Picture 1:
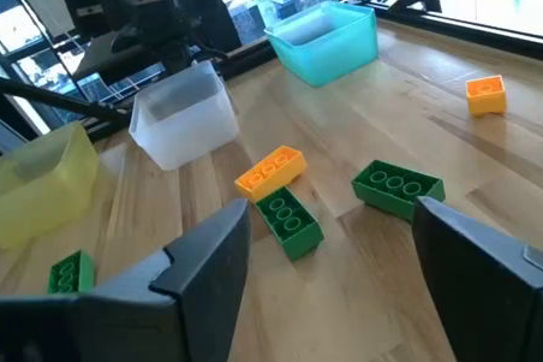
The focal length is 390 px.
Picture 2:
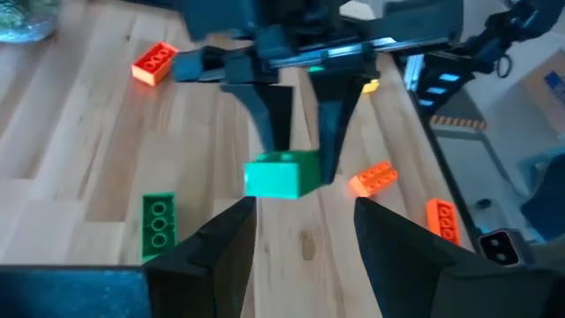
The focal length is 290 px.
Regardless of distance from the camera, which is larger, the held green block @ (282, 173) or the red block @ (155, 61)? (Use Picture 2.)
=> the red block
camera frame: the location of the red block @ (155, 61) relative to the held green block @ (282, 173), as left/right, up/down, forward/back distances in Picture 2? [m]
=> left by 0.179 m, up by 0.148 m, forward by 0.220 m
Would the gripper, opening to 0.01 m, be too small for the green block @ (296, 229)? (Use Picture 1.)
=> yep
